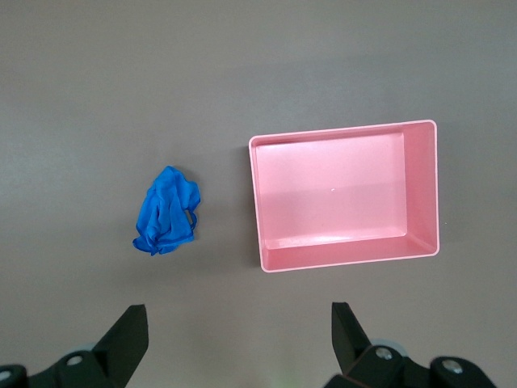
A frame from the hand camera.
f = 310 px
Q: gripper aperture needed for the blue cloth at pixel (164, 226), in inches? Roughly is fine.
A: Maybe 4in.
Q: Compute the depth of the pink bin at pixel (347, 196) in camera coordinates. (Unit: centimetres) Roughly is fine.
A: The camera is 63cm from the pink bin at pixel (347, 196).
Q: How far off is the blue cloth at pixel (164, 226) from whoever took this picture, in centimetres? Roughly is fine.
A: Maybe 59cm.
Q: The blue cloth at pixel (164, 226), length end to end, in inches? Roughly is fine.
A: around 6in
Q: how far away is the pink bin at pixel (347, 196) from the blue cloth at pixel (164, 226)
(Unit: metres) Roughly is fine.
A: My estimate is 0.36m.
